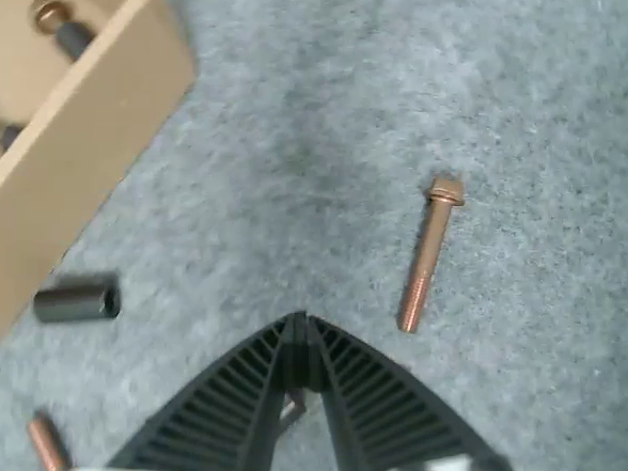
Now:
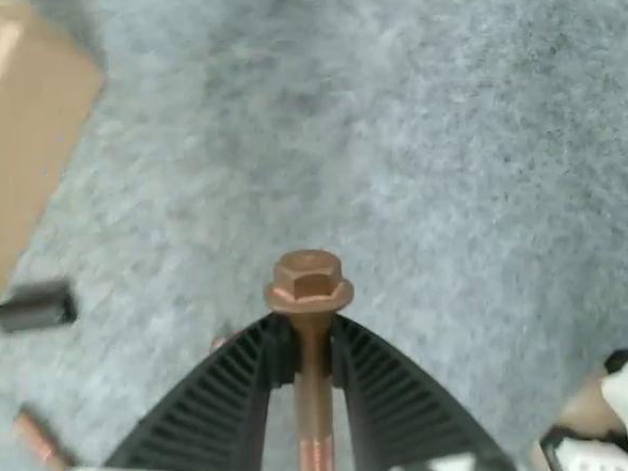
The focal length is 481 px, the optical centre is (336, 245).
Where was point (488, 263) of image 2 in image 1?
[558, 296]
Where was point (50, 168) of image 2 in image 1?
[124, 154]
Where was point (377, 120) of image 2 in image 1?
[450, 141]
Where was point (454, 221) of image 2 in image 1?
[522, 249]
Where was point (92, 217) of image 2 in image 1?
[153, 211]
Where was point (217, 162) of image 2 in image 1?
[286, 169]
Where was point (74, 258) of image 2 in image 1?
[127, 250]
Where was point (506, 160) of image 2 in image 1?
[578, 192]
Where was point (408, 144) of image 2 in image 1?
[480, 167]
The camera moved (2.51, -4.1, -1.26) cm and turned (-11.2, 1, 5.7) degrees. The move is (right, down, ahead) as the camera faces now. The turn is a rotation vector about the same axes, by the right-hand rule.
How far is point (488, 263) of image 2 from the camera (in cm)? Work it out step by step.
In image 1: (558, 296)
Lens distortion: small
With the camera's turn undone = (558, 296) rotated by (11.2, -1, -5.7) degrees = (548, 180)
Disparity in y = 180 - 263 = -83 px
Pixels from centre = 180 - 245 = -65 px
Depth = (focal length * move down - pixels from centre * move ahead) / disparity = (481 * (-4.1) - (-65) * (-1.26)) / (-83) = (-1972.1 - 81.9) / (-83) = -2054 / (-83) = 24.7 cm
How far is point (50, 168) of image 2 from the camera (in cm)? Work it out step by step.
In image 1: (124, 154)
Lens distortion: small
With the camera's turn undone = (124, 154) rotated by (11.2, -1, -5.7) degrees = (89, 74)
Disparity in y = 74 - 168 = -94 px
Pixels from centre = 74 - 245 = -171 px
Depth = (focal length * move down - pixels from centre * move ahead) / disparity = (481 * (-4.1) - (-171) * (-1.26)) / (-94) = (-1972.1 - 215.46) / (-94) = -2187.56 / (-94) = 23.3 cm
